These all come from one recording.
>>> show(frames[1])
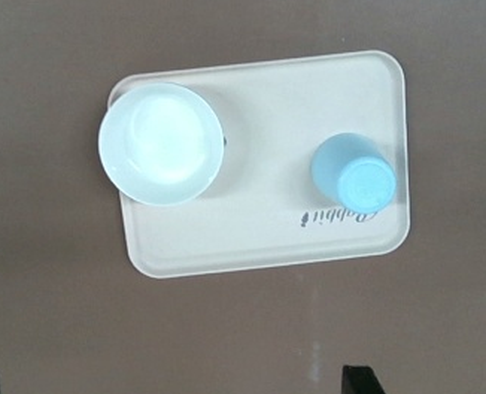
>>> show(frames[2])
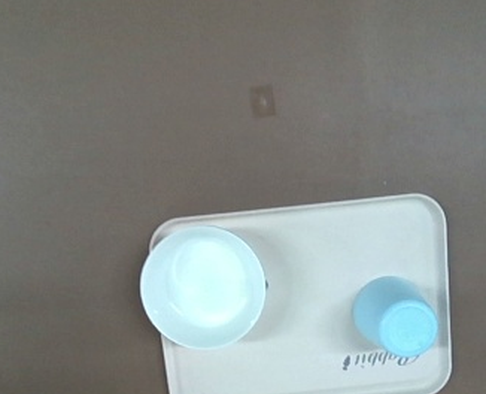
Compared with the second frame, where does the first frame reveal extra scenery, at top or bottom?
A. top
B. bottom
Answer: B.
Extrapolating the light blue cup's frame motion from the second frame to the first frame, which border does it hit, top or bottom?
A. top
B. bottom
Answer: A.
